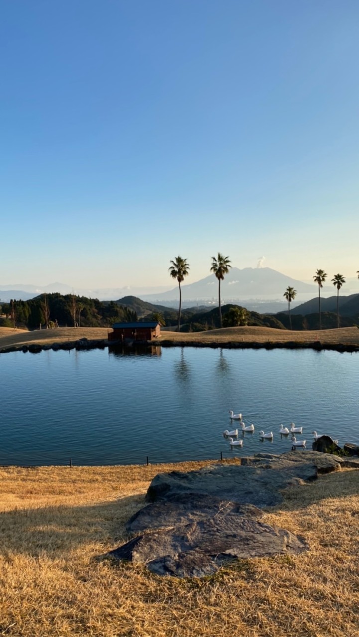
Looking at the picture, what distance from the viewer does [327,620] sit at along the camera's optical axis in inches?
272

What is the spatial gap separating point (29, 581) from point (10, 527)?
4409 mm

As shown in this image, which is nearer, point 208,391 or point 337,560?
point 337,560

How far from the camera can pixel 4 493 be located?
775 inches

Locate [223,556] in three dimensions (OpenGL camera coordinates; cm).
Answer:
(92, -502, -909)

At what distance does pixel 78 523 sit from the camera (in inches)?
487

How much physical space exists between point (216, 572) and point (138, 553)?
1.75 metres

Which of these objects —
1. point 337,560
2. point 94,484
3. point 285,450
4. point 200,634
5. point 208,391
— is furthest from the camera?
point 208,391

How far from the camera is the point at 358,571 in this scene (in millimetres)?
8477

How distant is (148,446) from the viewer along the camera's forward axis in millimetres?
30266

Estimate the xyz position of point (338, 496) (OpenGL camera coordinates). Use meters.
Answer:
(5.29, -5.91, -14.32)

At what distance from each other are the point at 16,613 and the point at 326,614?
508cm

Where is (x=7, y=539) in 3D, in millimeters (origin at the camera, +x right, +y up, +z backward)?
(-4285, -5508, -10750)

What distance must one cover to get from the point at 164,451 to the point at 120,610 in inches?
892

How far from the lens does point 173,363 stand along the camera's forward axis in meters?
66.3

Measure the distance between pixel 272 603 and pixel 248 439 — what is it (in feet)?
82.3

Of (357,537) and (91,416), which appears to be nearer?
(357,537)

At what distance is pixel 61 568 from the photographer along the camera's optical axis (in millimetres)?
8781

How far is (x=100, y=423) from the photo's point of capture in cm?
3575

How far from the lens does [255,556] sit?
29.8ft

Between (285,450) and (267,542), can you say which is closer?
(267,542)

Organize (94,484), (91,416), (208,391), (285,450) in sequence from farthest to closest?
(208,391) > (91,416) > (285,450) > (94,484)

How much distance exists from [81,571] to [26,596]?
1.32 metres
